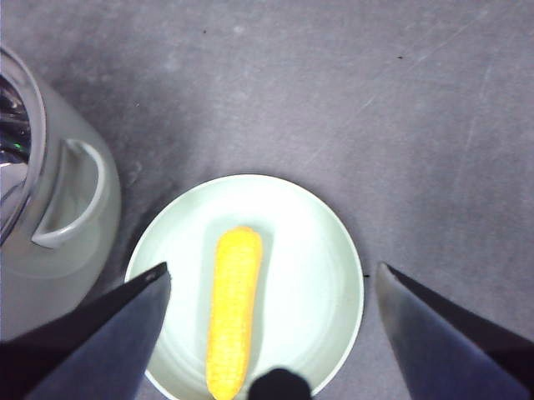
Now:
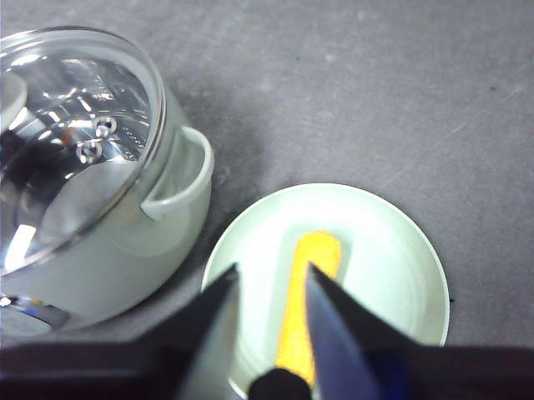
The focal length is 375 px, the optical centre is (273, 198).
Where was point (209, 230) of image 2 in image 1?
[126, 234]
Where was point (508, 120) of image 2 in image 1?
[414, 90]
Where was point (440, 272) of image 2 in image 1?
[354, 255]
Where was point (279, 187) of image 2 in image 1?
[195, 180]
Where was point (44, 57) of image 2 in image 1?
out of view
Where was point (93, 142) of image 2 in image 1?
out of view
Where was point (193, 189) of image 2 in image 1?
[90, 213]
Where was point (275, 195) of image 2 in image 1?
[192, 192]
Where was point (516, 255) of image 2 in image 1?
[423, 226]
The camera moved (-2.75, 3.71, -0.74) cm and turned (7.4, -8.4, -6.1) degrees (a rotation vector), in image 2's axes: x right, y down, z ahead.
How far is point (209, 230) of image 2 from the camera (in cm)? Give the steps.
Match in image 1: (126, 234)
Lens distortion: small
Without the rotation = (126, 234) rotated by (-7.4, 8.4, 6.1) degrees = (179, 268)
Shift in y = 268 - 230 = 38 px
Pixels from centre = 268 - 198 = 70 px
Depth = (focal length · move down - pixels from centre · move ahead) / shift = (375 · 3.71 - 70 · (-0.74)) / 38 = (1391.25 - (-51.8)) / 38 = 1443.05 / 38 = 38.0 cm
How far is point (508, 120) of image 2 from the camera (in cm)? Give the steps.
Match in image 1: (414, 90)
Lens distortion: small
Without the rotation = (414, 90) rotated by (-7.4, 8.4, 6.1) degrees = (485, 154)
Shift in y = 154 - 120 = 34 px
Pixels from centre = 154 - 198 = -44 px
Depth = (focal length · move down - pixels from centre · move ahead) / shift = (375 · 3.71 - (-44) · (-0.74)) / 34 = (1391.25 - 32.56) / 34 = 1358.69 / 34 = 40.0 cm
